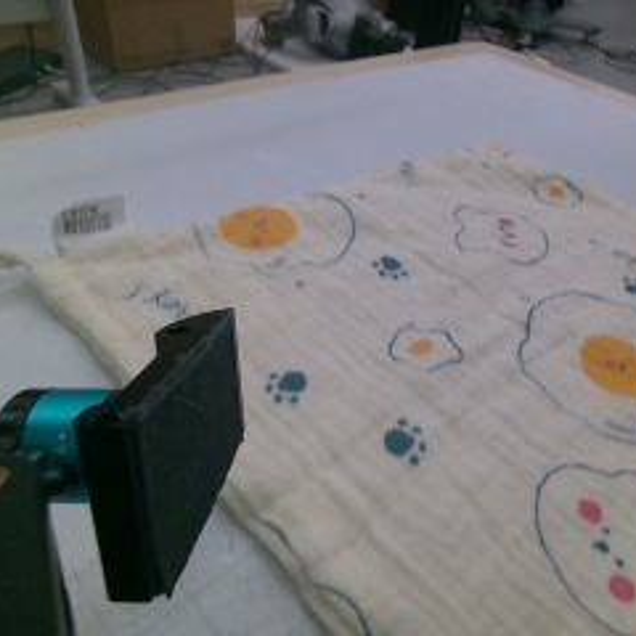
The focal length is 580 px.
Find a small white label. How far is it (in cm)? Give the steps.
Pixel: (91, 218)
Opposite edges: (55, 234), (123, 205)
Size in the image = √((123 - 55)² + (234 - 205)²) = 74 px
Real size ≈ 3.2 cm
Distance from the camera = focal length · real size / size in the image = 580 · 3.2 / 74 = 25.1 cm
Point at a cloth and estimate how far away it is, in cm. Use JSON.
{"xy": [446, 290], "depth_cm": 25.8}
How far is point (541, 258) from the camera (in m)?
0.289
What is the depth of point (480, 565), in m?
0.161
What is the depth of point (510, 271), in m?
0.276
